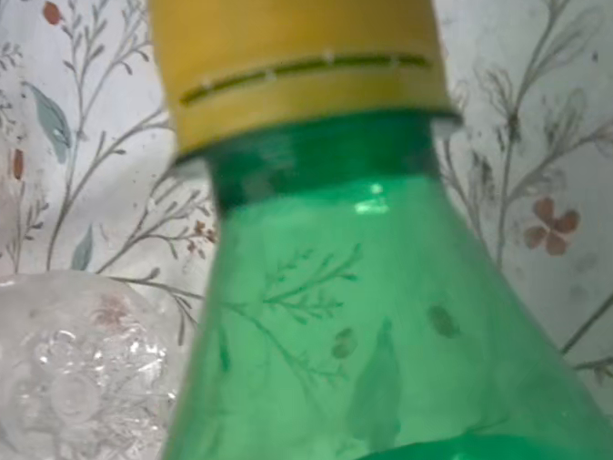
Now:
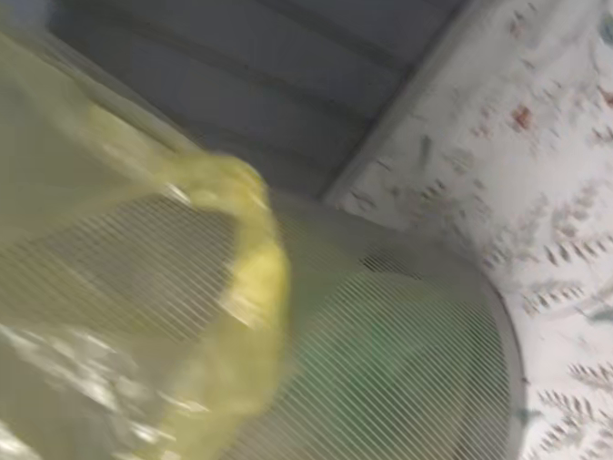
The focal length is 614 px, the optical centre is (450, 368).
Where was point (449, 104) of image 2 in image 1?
out of view
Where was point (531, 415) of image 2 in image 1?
out of view
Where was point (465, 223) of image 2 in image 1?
out of view
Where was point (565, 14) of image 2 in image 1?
out of view
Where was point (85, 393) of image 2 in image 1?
out of view
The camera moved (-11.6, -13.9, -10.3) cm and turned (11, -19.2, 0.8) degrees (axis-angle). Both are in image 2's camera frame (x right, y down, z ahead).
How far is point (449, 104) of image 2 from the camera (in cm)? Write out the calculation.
Match in image 1: out of view, so can't triangulate
Depth by eye: about 43.7 cm
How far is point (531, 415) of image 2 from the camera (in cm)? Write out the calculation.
Match in image 1: out of view, so can't triangulate
Depth by eye: about 37.3 cm
